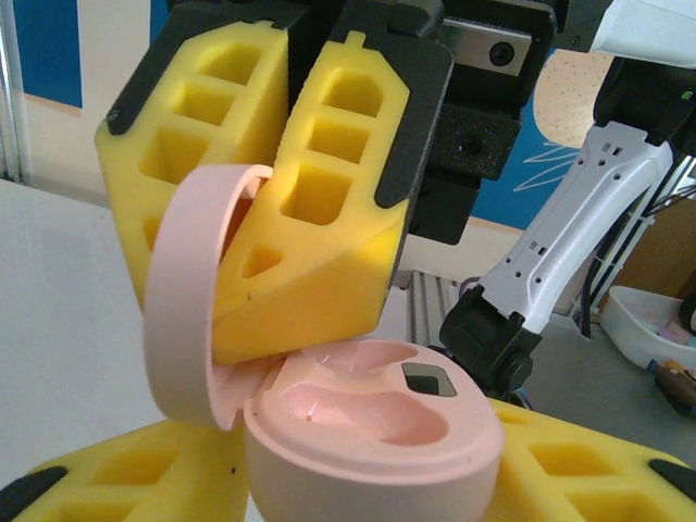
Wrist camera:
Relative to the camera, the lid at [179, 315] sits at a depth of 5.4 cm.
In this image, the depth of the charging case at [370, 440] is roughly 6.0 cm.
From the lens, point [265, 440] is about 6.1 cm away.
Of point [349, 394] and point [617, 300], the one sitting further away is point [617, 300].
Looking at point [319, 317] and point [647, 409], what sits nearer the lens is point [319, 317].
The segment joining the lid at [179, 315] and point [647, 409] has a length of 69.9 cm.
The camera sees point [470, 368] at a depth of 40.2 cm.
Judging by eye, point [531, 344] is 39.9 cm from the camera.
